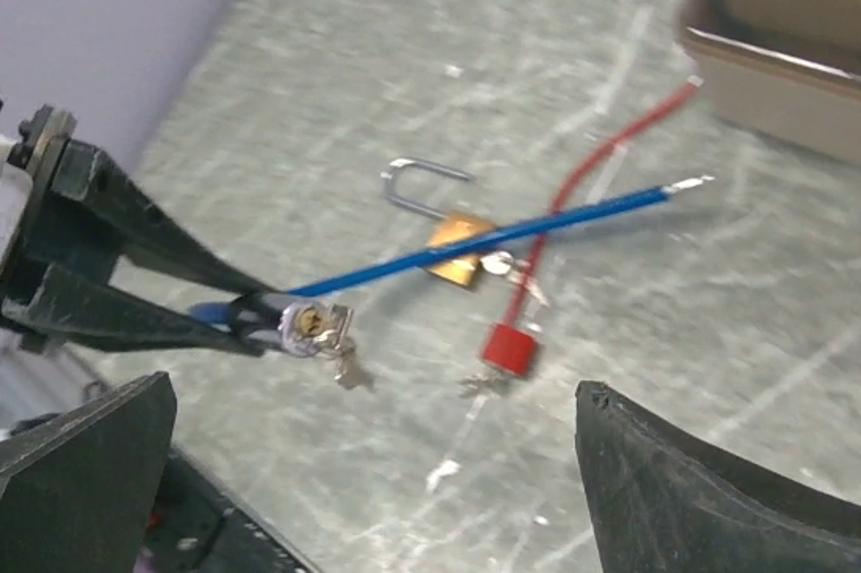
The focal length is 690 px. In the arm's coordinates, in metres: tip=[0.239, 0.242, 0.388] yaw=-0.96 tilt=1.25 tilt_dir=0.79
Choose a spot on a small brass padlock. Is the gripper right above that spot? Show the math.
Small brass padlock: at (458, 226)
Going straight down, the gripper lands at: (642, 497)
Gap right in the image ≈ -0.118 m
Gap up in the image ≈ 0.218 m
Image right, in the arm's axes = (cos(yaw), sin(yaw)) = (cos(-0.96), sin(-0.96)) = (0.574, -0.819)
Image up, in the arm's axes = (-sin(yaw), cos(yaw)) = (0.819, 0.574)
Move = gap right × image right + gap up × image up = -0.118 × (0.574, -0.819) + 0.218 × (0.819, 0.574) = (0.111, 0.222) m
New position = tip + move = (0.239, 0.242) + (0.111, 0.222) = (0.350, 0.464) m
Length of the move = √(0.111² + 0.222²) = 0.248 m
Lined up (within 0.02 m)? 0.248 ≥ 0.02, so no
